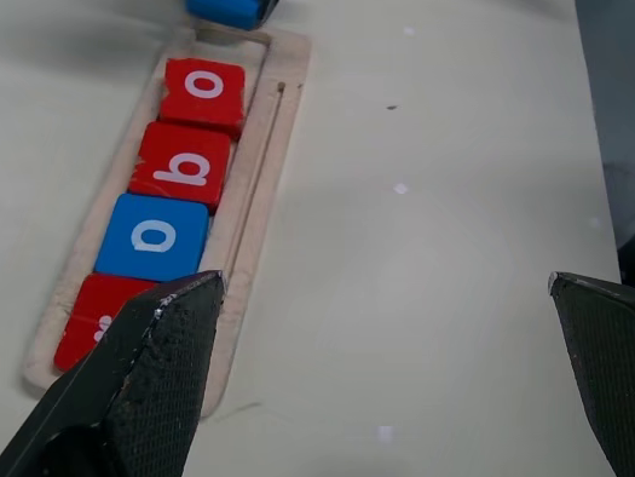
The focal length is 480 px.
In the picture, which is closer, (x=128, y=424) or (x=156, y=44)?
(x=128, y=424)

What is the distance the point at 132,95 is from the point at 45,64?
38 millimetres

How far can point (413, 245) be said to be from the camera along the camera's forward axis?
0.182 metres

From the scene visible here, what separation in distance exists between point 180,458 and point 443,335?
0.364ft

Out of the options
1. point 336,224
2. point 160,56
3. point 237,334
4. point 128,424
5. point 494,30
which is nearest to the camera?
point 128,424

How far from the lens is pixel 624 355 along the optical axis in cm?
7.2

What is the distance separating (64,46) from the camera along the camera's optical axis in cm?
20.8

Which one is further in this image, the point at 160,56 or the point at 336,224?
the point at 160,56

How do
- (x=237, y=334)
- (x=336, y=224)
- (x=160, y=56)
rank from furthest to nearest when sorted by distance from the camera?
(x=160, y=56) > (x=336, y=224) > (x=237, y=334)

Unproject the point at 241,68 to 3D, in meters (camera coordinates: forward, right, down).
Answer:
(0.198, -0.031, -0.069)

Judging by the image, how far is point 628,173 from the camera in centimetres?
33.5

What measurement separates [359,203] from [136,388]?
0.439ft

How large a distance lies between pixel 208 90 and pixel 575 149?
16.4 centimetres

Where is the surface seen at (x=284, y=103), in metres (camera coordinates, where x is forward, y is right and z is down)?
(0.202, -0.013, -0.056)

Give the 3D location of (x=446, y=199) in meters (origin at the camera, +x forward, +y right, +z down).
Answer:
(0.193, 0.053, -0.016)

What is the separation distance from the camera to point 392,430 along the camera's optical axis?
149 millimetres

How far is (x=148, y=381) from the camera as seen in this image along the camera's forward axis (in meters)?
0.067

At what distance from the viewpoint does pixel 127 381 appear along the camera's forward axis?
0.063 metres

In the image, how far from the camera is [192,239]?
0.166 m

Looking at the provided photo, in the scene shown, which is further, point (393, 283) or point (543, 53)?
point (543, 53)

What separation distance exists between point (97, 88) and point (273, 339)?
128 mm

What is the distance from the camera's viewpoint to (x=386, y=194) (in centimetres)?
19.1

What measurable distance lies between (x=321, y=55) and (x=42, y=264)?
0.471 ft
